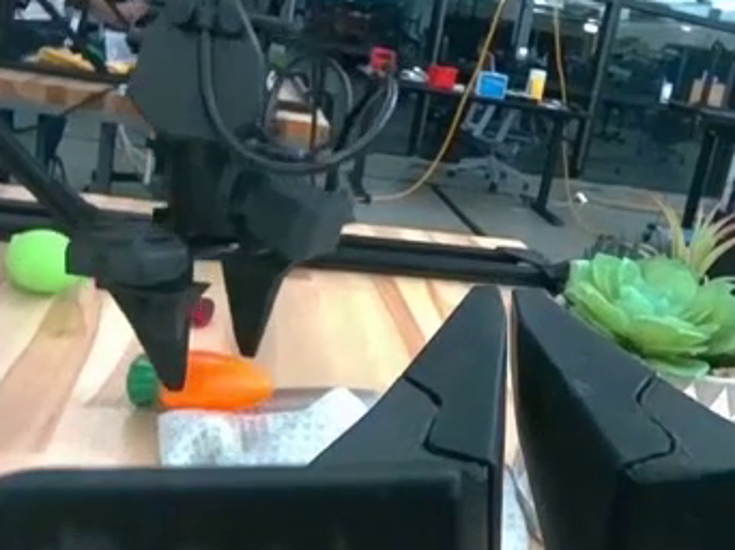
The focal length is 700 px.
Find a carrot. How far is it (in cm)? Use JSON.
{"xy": [228, 385], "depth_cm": 43.7}
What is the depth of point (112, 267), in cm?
35.1
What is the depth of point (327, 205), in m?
0.406
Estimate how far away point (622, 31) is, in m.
4.792
